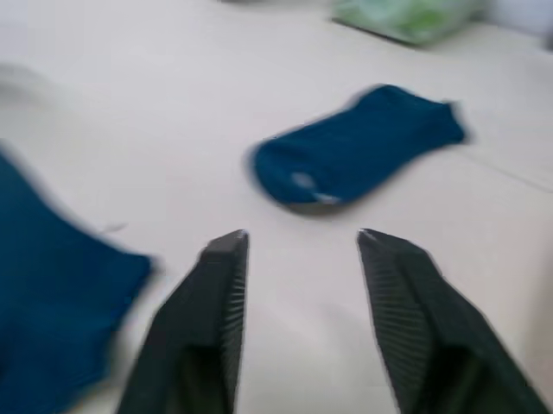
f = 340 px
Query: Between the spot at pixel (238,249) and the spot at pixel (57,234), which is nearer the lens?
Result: the spot at pixel (238,249)
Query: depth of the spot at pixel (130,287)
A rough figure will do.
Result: about 151 mm
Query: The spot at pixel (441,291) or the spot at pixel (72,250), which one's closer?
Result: the spot at pixel (441,291)
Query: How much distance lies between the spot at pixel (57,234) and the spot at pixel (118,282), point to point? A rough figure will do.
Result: about 46 mm
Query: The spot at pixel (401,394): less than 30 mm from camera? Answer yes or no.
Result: no
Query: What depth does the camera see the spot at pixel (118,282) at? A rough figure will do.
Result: about 152 mm
